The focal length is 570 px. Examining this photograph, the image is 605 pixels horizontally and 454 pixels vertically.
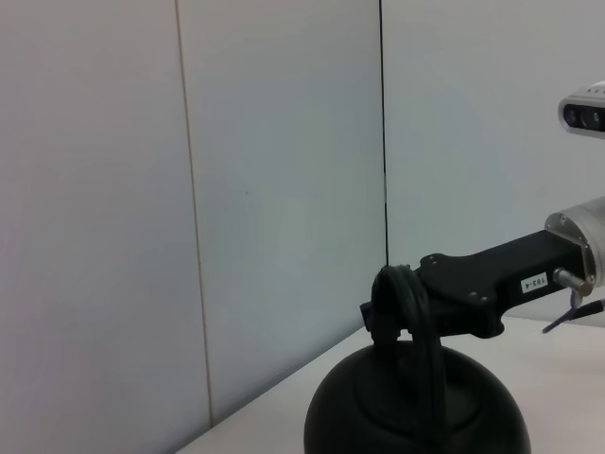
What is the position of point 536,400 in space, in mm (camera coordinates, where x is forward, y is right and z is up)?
(542, 224, -160)

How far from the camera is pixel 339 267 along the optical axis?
0.737 metres

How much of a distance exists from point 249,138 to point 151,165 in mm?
128

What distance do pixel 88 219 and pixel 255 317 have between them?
0.227 meters

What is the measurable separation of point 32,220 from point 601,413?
48.7 centimetres

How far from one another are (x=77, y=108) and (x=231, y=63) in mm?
174

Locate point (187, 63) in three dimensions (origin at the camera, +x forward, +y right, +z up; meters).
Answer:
(0.496, -0.093, 0.142)

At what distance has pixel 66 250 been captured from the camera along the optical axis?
16.20 inches

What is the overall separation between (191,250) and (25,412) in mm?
183

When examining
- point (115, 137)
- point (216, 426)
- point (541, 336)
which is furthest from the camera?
point (541, 336)

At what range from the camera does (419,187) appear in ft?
2.647

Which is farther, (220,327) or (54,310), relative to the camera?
(220,327)

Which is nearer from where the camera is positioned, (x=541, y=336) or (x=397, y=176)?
(x=541, y=336)

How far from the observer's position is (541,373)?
0.598m

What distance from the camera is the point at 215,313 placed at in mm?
544

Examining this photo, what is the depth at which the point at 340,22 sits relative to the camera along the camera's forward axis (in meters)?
0.699

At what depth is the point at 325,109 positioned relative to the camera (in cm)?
68.4

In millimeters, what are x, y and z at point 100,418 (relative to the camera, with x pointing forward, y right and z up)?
(444, -149, -145)

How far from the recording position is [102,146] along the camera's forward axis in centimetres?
43.0

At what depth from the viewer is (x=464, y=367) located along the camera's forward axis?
0.391 m

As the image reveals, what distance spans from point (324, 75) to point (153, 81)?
26.5 centimetres

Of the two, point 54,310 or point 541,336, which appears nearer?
point 54,310

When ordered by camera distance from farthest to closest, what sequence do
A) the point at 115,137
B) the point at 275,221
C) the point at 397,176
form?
the point at 397,176 > the point at 275,221 > the point at 115,137
